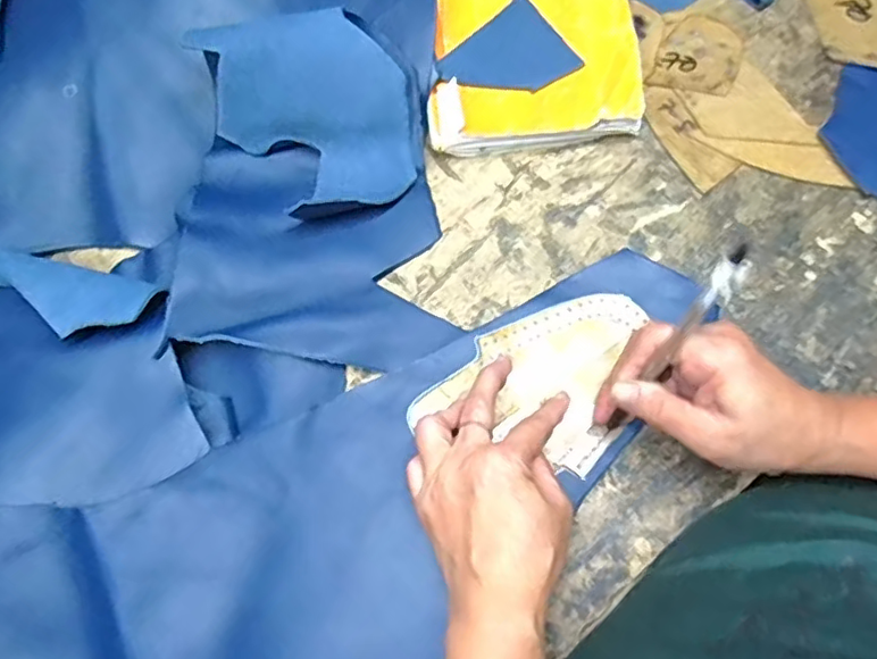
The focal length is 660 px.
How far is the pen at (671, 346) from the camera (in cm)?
34.0
